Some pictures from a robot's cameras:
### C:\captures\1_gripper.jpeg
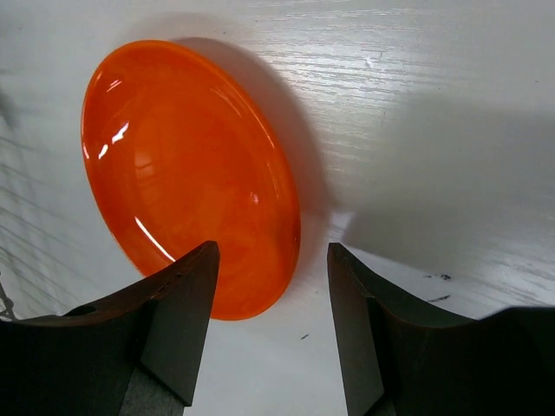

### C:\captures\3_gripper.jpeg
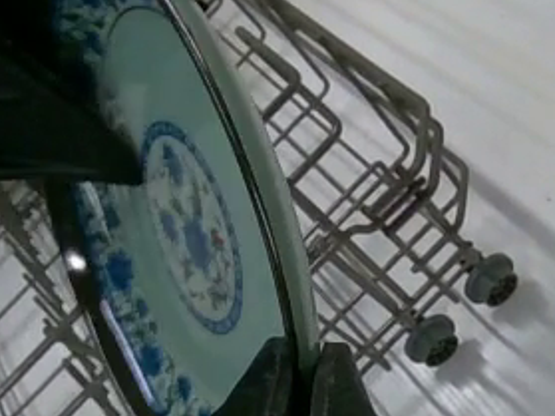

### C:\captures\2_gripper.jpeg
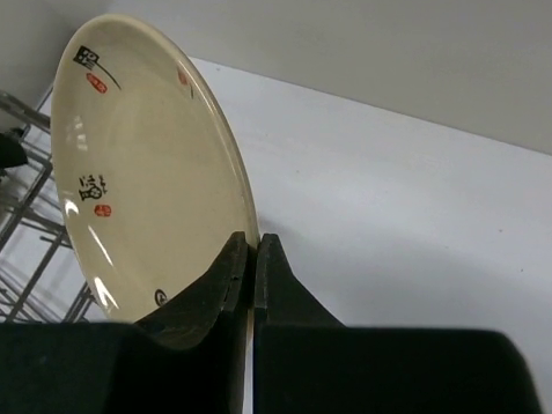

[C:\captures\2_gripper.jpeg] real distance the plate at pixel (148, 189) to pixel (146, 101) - 4.0 cm.
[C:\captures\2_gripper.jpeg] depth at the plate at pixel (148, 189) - 20.6 cm.
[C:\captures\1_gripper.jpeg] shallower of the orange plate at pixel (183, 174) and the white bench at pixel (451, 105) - The white bench.
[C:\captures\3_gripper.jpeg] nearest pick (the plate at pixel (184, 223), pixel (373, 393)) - The plate at pixel (184, 223).
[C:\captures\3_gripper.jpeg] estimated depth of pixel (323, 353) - 13.2 cm.
